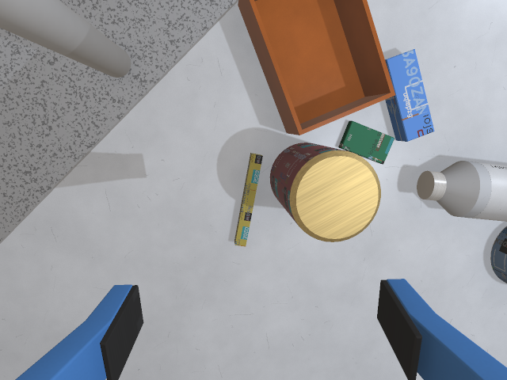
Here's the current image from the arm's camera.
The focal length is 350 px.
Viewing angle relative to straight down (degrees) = 13
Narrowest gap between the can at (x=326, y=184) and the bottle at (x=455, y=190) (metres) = 0.085
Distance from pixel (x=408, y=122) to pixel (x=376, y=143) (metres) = 0.037
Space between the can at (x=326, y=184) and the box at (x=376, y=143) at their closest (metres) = 0.012
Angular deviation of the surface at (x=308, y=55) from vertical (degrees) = 90
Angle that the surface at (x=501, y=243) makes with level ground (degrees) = 90
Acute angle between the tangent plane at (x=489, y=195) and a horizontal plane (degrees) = 1
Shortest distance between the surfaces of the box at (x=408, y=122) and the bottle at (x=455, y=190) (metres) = 0.036
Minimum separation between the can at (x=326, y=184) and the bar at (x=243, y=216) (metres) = 0.012
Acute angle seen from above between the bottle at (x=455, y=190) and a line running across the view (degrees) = 7
